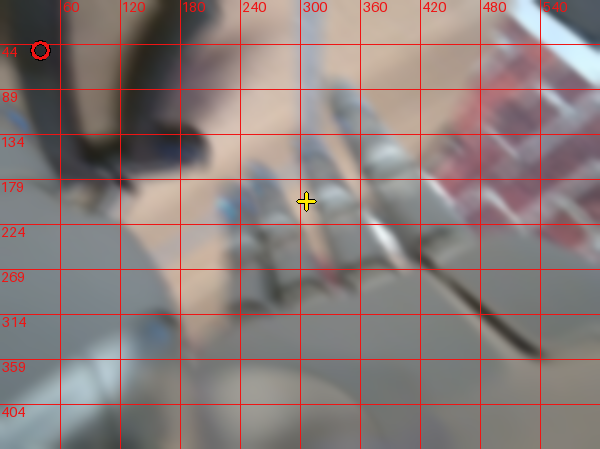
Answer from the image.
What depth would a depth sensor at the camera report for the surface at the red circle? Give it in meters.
About 0.131 m.
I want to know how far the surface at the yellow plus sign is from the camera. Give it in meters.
About 0.415 m.
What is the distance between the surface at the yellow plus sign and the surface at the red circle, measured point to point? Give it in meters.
About 0.304 m.
